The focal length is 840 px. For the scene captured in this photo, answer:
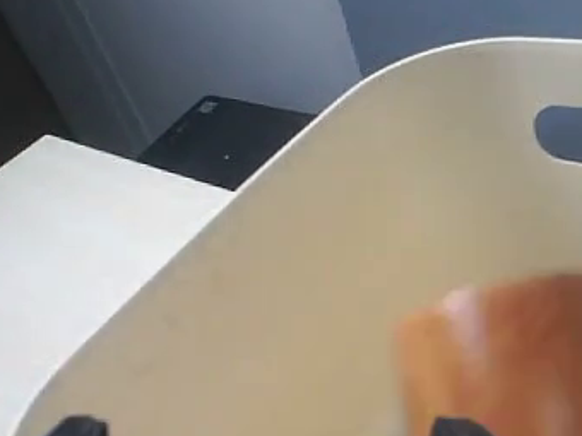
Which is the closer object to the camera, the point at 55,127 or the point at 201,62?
the point at 201,62

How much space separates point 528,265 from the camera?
1.256ft

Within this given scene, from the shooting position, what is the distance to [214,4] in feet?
3.900

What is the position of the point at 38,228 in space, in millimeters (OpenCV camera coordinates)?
(-190, 8, 631)

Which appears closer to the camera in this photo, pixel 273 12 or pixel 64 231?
pixel 64 231

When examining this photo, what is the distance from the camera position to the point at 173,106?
147.0 centimetres

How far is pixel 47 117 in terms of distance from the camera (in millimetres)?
1809

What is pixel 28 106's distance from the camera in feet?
5.810

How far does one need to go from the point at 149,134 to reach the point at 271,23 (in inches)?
21.91

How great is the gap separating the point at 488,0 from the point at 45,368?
1.707 ft

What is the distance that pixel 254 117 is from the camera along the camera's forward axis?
1008mm

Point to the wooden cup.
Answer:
(569, 407)

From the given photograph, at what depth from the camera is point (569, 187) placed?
347 mm

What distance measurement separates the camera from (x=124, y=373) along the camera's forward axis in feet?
0.862

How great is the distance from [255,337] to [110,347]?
0.063 meters

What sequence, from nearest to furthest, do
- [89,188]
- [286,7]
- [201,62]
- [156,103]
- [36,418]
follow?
[36,418] < [89,188] < [286,7] < [201,62] < [156,103]

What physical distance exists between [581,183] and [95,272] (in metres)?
0.333

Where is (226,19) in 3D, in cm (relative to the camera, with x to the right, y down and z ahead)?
(-9.0, -27.7, 119.2)
